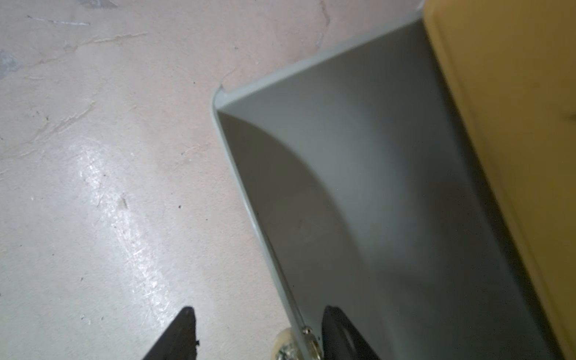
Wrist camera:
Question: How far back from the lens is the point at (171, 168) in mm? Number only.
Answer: 165

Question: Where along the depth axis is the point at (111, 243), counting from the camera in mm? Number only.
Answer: 157

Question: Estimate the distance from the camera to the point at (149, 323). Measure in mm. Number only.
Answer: 161

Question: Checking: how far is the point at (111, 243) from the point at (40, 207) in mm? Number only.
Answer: 52

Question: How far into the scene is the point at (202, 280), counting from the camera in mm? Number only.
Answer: 168

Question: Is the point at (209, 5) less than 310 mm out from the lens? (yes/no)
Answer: yes

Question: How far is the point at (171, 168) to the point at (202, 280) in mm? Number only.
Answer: 77

